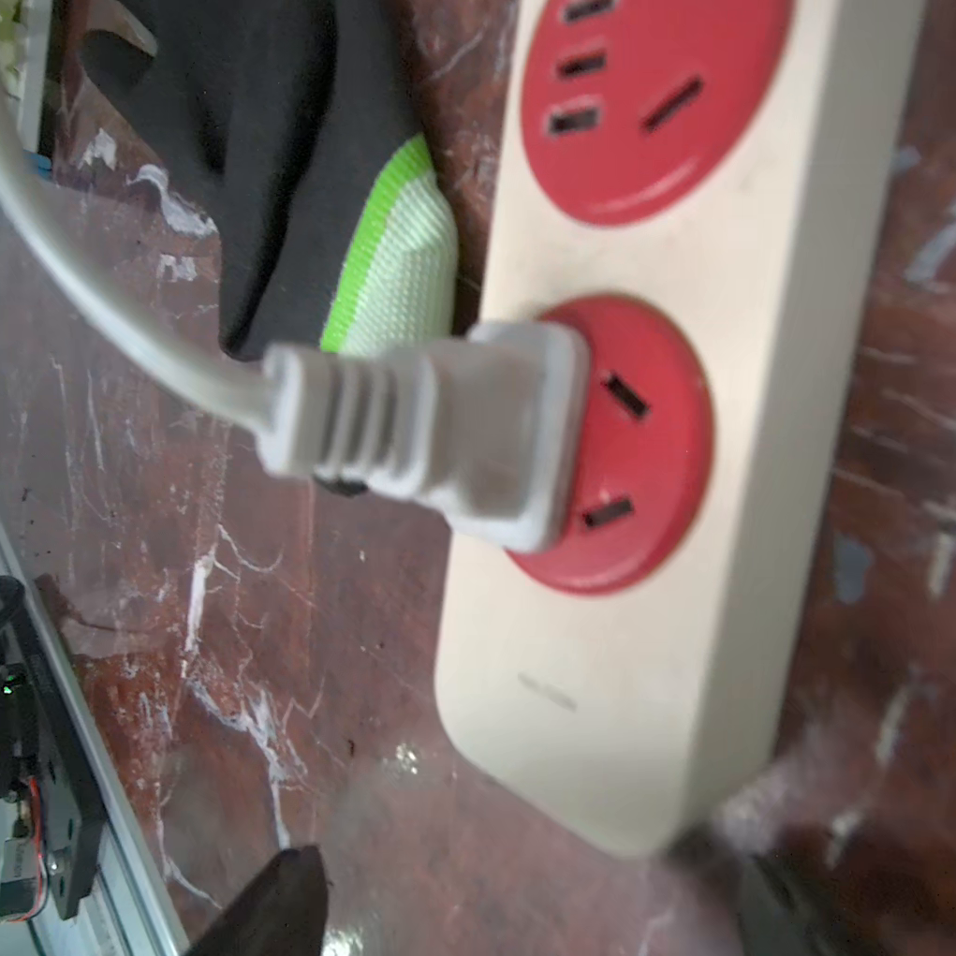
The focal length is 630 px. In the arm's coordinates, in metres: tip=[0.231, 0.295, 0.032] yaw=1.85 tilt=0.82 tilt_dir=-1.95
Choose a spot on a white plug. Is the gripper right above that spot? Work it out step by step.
White plug: pixel (429, 425)
Going straight down, the gripper lands at: (619, 817)
Error right in the picture ≈ 0.010 m, ignoring height (the point only appears left of the landing spot because of the viewpoint)
Error up in the picture ≈ 0.060 m
Picture right, in the arm's axes = (cos(yaw), sin(yaw)) = (cos(1.85), sin(1.85)) = (-0.276, 0.961)
Picture up, in the arm's axes = (-sin(yaw), cos(yaw)) = (-0.961, -0.276)
Move = error right × picture right + error up × picture up = 0.010 × (-0.276, 0.961) + 0.060 × (-0.961, -0.276) = (-0.060, -0.007) m
Target = tip + move = (0.231, 0.295) + (-0.060, -0.007) = (0.171, 0.288) m
Length of the move = √((-0.060)² + (-0.007)²) = 0.060 m
Lined up (within 0.02 m)? 0.060 ≥ 0.02, so no
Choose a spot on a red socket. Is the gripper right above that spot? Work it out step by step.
Red socket: pixel (666, 436)
Going straight down, the gripper lands at: (619, 817)
Error right in the picture ≈ 0.025 m
Error up in the picture ≈ 0.059 m
Picture right, in the arm's axes = (cos(yaw), sin(yaw)) = (cos(1.85), sin(1.85)) = (-0.276, 0.961)
Picture up, in the arm's axes = (-sin(yaw), cos(yaw)) = (-0.961, -0.276)
Move = error right × picture right + error up × picture up = 0.025 × (-0.276, 0.961) + 0.059 × (-0.961, -0.276) = (-0.064, 0.008) m
Target = tip + move = (0.231, 0.295) + (-0.064, 0.008) = (0.167, 0.303) m
Length of the move = √((-0.064)² + 0.008²) = 0.064 m
Lined up (within 0.02 m)? 0.064 ≥ 0.02, so no
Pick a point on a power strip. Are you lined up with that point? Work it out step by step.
Power strip: pixel (622, 717)
Going straight down, the gripper lands at: (619, 817)
Error right in the picture ≈ 0.018 m
Error up in the picture ≈ 0.027 m
Picture right, in the arm's axes = (cos(yaw), sin(yaw)) = (cos(1.85), sin(1.85)) = (-0.276, 0.961)
Picture up, in the arm's axes = (-sin(yaw), cos(yaw)) = (-0.961, -0.276)
Move = error right × picture right + error up × picture up = 0.018 × (-0.276, 0.961) + 0.027 × (-0.961, -0.276) = (-0.031, 0.010) m
Target = tip + move = (0.231, 0.295) + (-0.031, 0.010) = (0.200, 0.305) m
Length of the move = √((-0.031)² + 0.010²) = 0.033 m
Lined up (within 0.02 m)? 0.033 ≥ 0.02, so no
